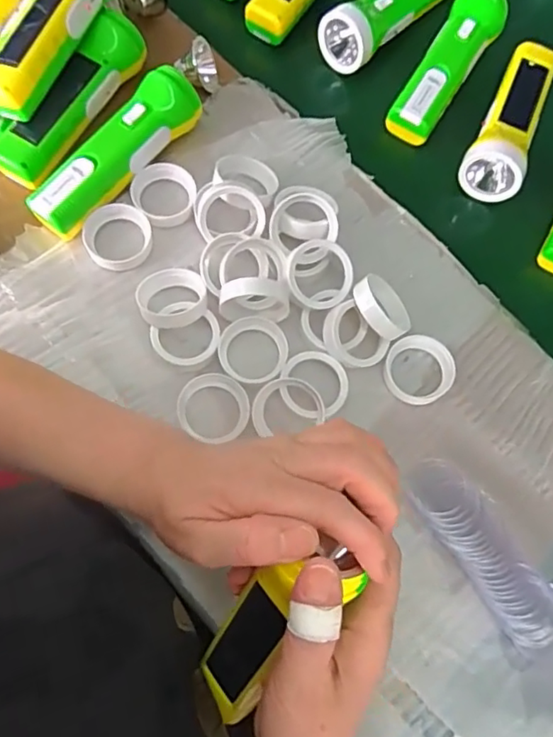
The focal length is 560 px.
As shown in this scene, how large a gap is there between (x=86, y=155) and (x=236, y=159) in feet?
0.393

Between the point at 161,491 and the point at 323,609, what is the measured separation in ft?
0.336

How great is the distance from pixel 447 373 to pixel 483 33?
0.324 meters

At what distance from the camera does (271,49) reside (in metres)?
0.580

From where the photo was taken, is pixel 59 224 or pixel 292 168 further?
pixel 292 168

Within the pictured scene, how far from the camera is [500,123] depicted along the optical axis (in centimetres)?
49.1

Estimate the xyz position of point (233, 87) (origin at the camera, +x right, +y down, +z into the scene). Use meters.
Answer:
(-0.039, -0.255, 0.523)

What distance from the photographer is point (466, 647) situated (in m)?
0.391

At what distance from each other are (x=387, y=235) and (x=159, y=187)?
19.8cm

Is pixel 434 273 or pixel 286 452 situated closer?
pixel 286 452

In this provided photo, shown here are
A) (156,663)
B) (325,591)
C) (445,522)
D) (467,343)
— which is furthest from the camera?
(467,343)

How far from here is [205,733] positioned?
290mm

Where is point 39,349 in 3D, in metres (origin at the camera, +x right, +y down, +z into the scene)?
(-0.177, -0.014, 0.419)

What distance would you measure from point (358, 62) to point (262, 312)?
0.876ft

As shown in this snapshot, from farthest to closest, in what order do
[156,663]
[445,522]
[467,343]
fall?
1. [467,343]
2. [445,522]
3. [156,663]

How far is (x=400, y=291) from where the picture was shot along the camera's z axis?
472 millimetres

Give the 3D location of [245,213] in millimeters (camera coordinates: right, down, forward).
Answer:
(-26, -130, 479)

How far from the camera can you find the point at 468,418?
0.437 m

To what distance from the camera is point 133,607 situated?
0.283 metres

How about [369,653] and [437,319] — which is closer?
[369,653]

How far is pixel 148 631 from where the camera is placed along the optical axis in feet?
0.938

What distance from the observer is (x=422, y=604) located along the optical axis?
395mm

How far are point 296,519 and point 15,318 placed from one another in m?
0.290
